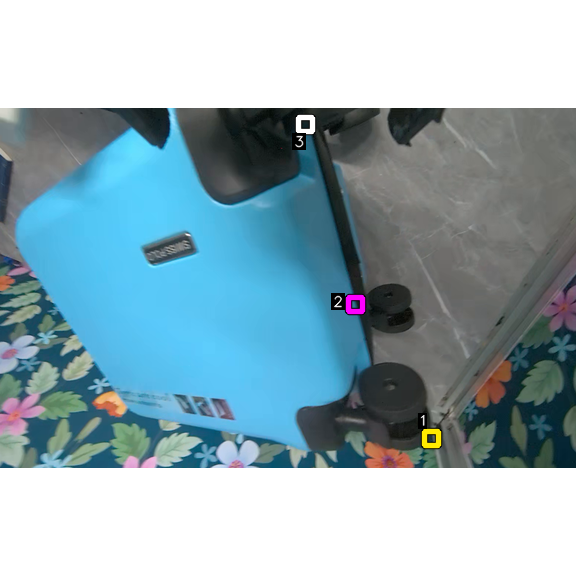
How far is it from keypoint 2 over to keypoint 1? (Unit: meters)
about 0.421 meters

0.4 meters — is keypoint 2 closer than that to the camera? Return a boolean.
true

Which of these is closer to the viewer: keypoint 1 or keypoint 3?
keypoint 3

